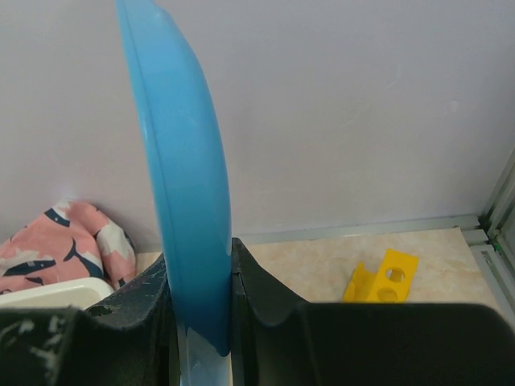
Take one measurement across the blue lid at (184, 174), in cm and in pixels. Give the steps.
True span ≈ 1.9 cm
Endpoints: (151, 181), (224, 167)
Apparent span = √((224 − 151)² + (181 − 167)²) = 74 px
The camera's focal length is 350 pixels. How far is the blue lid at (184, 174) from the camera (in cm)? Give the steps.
Depth = focal length × true span / apparent span = 350 × 1.9 / 74 = 9.0 cm
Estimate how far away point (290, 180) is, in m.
0.543
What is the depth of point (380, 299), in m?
0.426
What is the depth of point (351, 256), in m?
0.559
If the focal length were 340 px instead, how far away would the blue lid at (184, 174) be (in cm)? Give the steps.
Depth = focal length × true span / apparent span = 340 × 1.9 / 74 = 8.7 cm
